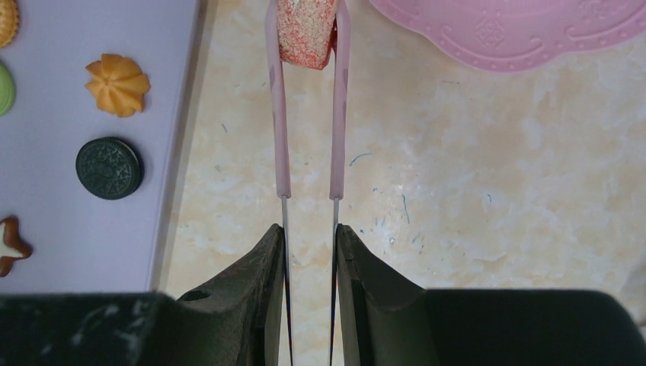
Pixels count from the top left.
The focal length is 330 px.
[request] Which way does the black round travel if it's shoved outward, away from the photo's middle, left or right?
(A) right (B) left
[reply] B
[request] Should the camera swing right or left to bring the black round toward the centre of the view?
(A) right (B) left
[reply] B
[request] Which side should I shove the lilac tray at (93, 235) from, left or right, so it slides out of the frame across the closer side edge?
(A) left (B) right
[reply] B
